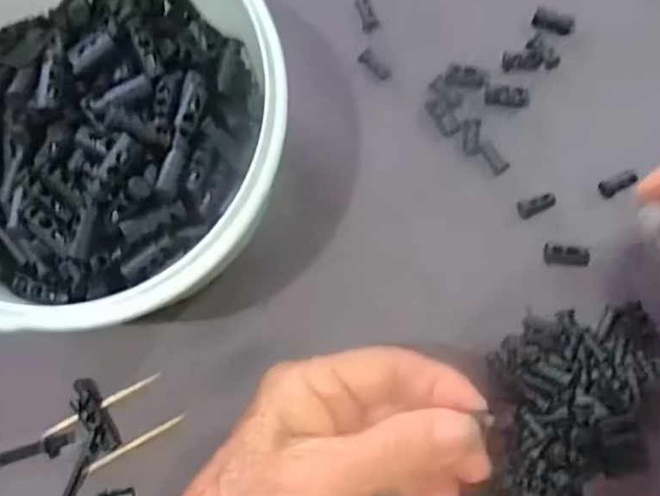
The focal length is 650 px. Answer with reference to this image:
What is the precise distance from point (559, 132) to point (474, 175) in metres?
0.043

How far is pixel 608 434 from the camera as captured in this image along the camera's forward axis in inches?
11.10

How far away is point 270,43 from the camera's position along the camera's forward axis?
247 millimetres

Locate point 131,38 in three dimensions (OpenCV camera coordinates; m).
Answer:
(-0.079, -0.082, 0.264)

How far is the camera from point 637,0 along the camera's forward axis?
1.048ft

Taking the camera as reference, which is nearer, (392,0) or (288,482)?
(288,482)

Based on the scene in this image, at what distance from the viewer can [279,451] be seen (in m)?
0.221

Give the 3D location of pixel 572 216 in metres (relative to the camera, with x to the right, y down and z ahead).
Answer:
(0.109, -0.013, 0.304)

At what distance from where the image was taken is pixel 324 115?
0.320 metres

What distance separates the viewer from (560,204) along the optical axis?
0.305 metres

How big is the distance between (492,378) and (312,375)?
9.7cm

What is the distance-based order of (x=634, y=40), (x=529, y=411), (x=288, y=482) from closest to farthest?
(x=288, y=482) → (x=529, y=411) → (x=634, y=40)

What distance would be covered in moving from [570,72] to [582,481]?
0.185 m

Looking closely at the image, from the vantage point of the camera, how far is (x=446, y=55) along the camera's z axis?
31.9cm

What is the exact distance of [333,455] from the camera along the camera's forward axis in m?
0.218

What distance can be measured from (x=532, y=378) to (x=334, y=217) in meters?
0.114

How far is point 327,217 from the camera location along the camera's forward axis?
30.8 centimetres

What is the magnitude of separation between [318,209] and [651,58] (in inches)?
6.56

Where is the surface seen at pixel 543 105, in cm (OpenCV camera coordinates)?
(9.8, -6.4, 31.3)

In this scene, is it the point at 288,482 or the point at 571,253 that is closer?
the point at 288,482

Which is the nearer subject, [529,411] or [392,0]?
[529,411]

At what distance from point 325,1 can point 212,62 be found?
75 mm

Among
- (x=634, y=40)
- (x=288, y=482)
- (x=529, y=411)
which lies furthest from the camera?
(x=634, y=40)
